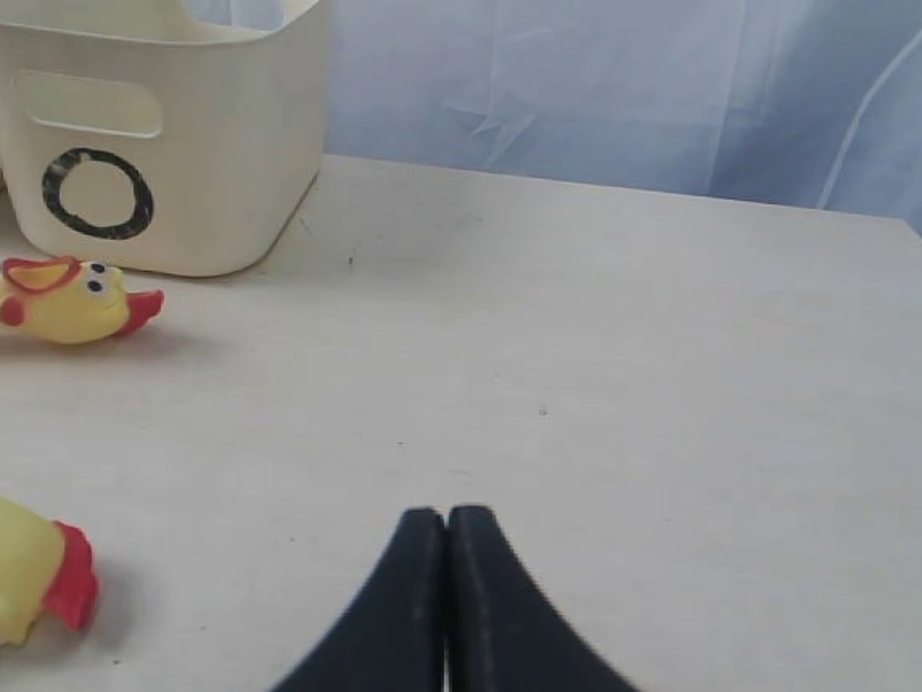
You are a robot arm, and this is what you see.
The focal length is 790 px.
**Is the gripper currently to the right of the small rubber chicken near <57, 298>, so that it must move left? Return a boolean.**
true

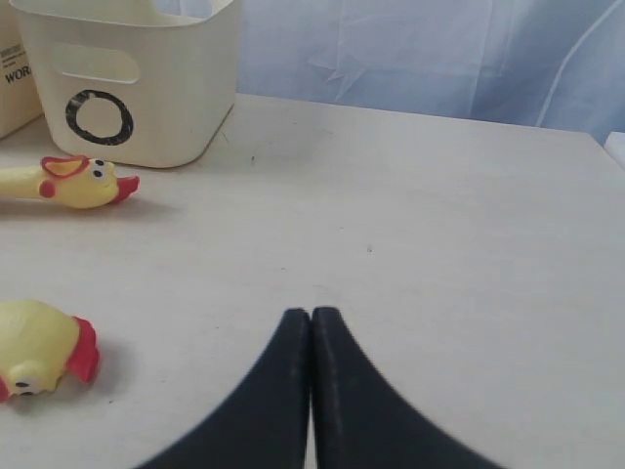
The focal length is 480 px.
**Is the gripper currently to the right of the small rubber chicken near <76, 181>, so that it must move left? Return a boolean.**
true

